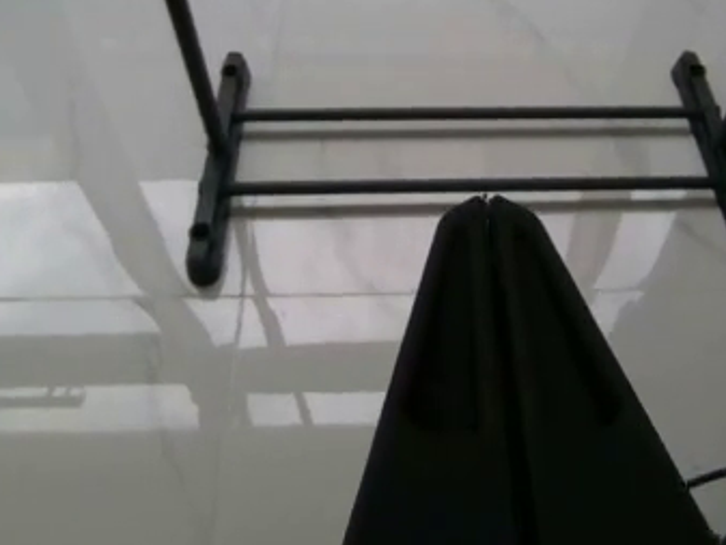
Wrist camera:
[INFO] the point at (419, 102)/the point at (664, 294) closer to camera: point at (664, 294)
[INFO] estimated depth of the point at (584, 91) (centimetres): 108.0
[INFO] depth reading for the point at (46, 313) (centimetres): 87.2
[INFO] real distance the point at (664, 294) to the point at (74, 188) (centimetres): 79.6
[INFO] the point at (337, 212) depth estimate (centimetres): 95.1
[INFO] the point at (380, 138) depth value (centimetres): 102.8
